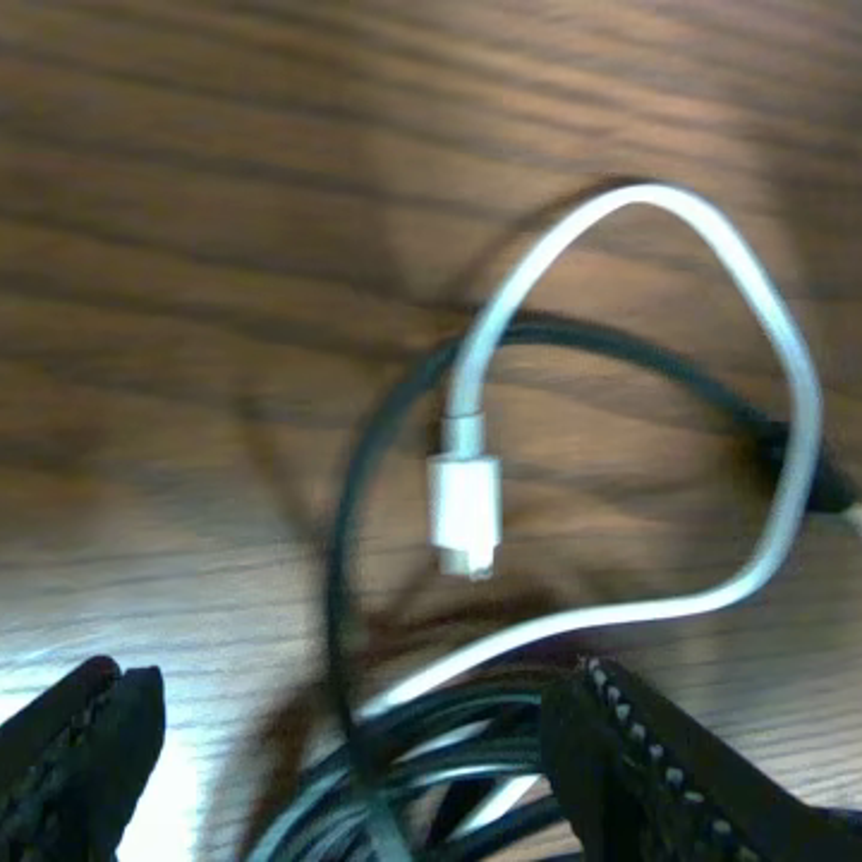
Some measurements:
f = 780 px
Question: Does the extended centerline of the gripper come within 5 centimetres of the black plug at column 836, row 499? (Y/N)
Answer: N.

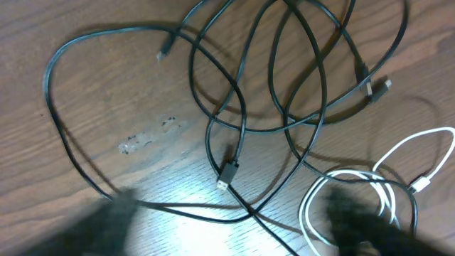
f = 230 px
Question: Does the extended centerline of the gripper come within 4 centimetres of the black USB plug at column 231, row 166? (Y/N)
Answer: N.

